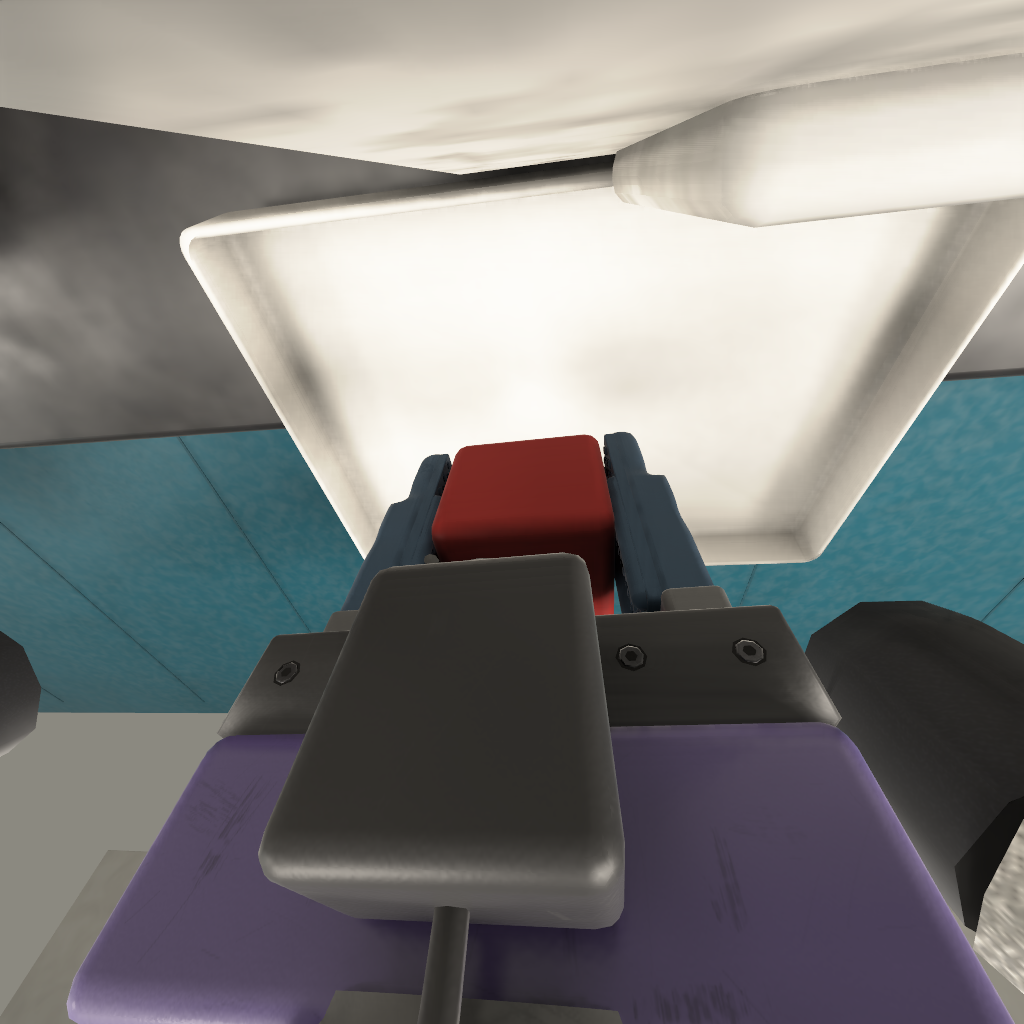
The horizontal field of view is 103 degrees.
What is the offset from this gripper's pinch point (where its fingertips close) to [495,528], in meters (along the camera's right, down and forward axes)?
(-0.011, 0.019, -0.046)

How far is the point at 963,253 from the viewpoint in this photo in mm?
182

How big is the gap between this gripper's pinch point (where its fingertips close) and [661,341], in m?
0.124

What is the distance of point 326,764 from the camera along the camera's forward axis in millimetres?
39

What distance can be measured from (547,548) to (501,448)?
0.149ft

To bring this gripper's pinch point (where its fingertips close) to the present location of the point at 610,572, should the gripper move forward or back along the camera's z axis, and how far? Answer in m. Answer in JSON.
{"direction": "back", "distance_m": 0.038}

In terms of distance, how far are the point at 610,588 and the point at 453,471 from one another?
0.204ft

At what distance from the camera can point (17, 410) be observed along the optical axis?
27.7 centimetres

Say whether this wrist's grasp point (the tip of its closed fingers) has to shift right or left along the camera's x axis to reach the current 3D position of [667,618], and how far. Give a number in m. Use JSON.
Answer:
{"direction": "right", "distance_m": 0.020}

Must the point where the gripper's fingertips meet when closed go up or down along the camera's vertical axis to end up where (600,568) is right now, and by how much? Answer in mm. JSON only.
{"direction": "down", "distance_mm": 30}

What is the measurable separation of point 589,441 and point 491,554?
0.173 ft

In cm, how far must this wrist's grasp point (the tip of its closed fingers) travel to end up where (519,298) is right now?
10.6

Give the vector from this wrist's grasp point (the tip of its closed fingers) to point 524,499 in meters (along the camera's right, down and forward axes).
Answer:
(-0.003, 0.011, -0.041)

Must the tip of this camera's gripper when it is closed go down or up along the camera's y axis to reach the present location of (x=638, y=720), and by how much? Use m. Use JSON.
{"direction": "down", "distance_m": 0.044}

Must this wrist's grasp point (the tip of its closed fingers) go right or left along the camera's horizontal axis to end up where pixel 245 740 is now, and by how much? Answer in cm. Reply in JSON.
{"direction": "left", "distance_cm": 4.9}

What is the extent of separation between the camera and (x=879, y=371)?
0.226 meters

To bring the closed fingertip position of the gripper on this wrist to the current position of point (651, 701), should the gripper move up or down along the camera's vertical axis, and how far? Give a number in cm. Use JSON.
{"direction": "down", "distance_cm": 4.2}

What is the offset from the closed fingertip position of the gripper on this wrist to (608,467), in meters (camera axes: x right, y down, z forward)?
(0.025, 0.000, -0.025)

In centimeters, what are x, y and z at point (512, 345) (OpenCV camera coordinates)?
(0.0, -9.1, 22.4)

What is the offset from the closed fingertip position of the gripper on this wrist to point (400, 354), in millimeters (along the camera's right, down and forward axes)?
(-69, -74, 73)
